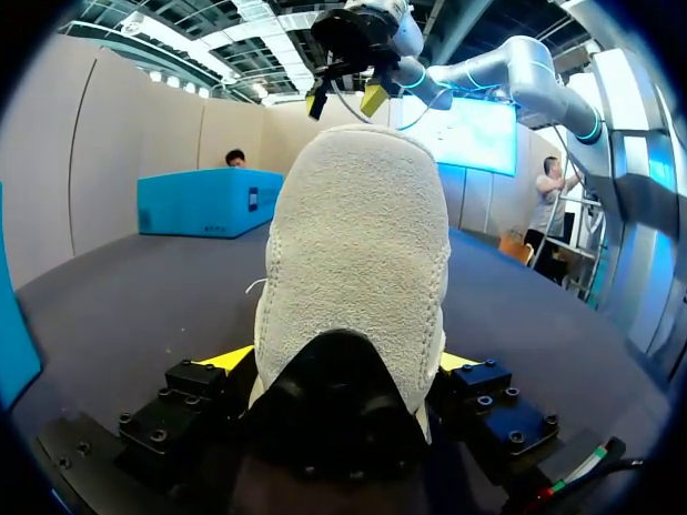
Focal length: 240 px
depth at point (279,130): 2.34 metres
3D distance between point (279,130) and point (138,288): 2.67 metres
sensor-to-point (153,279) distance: 0.22 metres
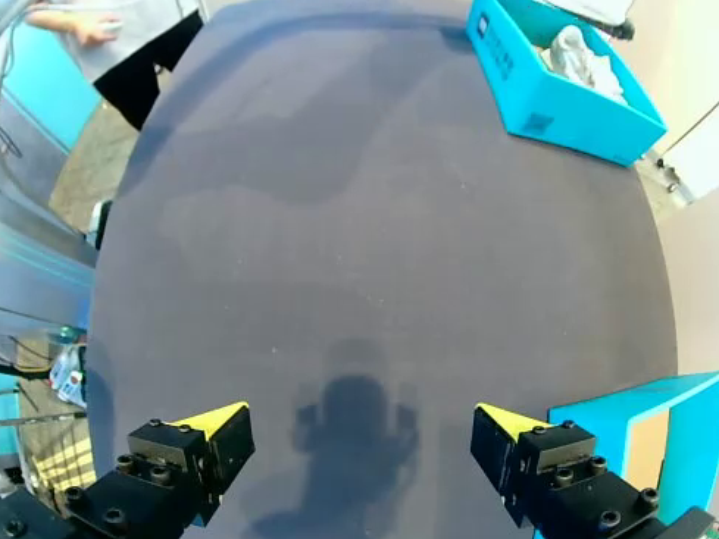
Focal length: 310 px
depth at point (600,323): 0.33 metres
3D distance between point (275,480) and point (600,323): 0.47 metres
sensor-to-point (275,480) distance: 0.28 metres
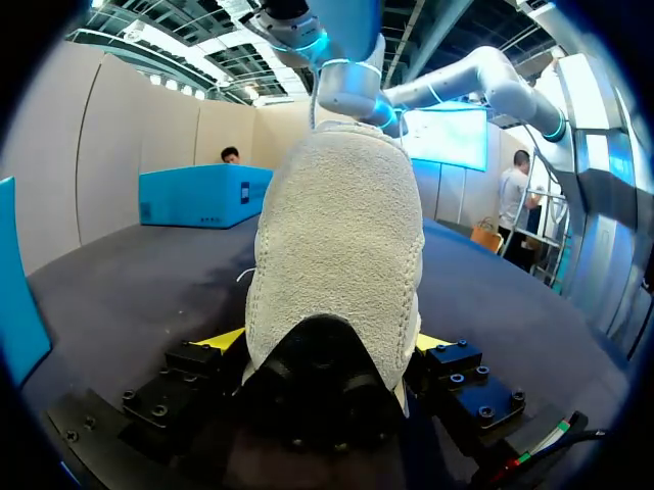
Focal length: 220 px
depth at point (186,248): 0.30 metres
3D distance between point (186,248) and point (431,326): 0.35 metres
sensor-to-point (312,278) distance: 0.07 metres
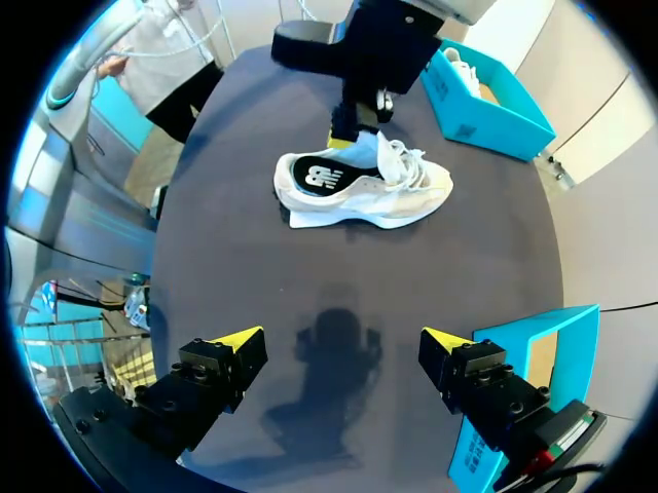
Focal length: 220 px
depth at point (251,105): 0.42 metres
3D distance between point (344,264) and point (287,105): 0.41 metres
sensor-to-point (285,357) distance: 0.31 metres
